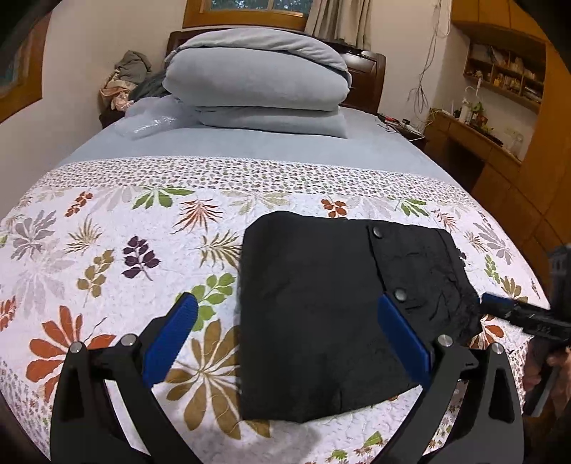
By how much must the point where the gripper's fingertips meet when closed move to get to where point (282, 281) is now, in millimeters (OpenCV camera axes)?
(-5, 10, 78)

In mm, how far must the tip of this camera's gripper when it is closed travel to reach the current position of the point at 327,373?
82

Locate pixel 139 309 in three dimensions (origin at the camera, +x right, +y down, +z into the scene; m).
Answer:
(-0.186, 0.093, 0.219)

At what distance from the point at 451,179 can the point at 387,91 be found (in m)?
1.337

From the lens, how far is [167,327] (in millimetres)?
79

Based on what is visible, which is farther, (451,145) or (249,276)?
(451,145)

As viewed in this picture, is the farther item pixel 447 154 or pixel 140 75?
pixel 447 154

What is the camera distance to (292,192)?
1.616ft

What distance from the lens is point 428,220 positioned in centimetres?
46.0

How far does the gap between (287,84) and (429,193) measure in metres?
0.609

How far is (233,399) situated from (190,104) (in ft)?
3.016

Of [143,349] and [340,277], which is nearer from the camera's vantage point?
[143,349]

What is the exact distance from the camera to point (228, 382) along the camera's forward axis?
182 millimetres

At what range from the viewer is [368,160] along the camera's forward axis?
2.302ft

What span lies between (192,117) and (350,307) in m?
0.909

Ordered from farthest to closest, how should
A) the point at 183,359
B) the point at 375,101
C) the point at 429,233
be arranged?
the point at 375,101 → the point at 429,233 → the point at 183,359

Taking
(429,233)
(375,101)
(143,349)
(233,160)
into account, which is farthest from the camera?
(375,101)

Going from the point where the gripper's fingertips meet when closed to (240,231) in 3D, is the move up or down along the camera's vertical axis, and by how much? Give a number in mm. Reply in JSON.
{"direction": "up", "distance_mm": 41}

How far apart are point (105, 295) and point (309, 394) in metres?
0.279

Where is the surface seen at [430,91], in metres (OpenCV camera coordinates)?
(1.461, -1.469, 1.517)

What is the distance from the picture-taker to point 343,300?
0.200 m

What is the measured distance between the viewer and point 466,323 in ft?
0.616

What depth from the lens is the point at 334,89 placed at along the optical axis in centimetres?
69.2

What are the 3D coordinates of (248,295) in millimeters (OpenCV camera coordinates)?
(-39, 60, 209)

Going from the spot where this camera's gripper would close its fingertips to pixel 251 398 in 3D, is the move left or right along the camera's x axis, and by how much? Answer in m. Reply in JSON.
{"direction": "left", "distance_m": 0.029}

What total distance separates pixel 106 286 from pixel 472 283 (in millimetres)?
637

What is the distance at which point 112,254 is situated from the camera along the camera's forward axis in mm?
268
